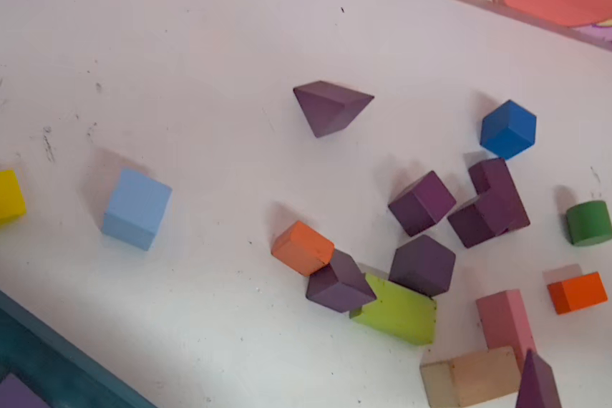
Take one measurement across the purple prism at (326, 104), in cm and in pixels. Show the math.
Actual span: about 3.9 cm
Edge pixels: (304, 115), (356, 90)
Span in the image = sqrt((356 - 304)^2 + (115 - 90)^2) = 58 px
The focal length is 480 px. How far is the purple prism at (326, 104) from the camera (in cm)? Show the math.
Distance = focal length * actual span / span in the image = 480 * 3.9 / 58 = 32.3 cm
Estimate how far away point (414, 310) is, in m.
0.33
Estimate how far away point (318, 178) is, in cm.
35.2
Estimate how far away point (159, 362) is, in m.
0.28
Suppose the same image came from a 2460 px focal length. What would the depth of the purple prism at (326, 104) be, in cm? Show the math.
Distance = focal length * actual span / span in the image = 2460 * 3.9 / 58 = 165.4 cm
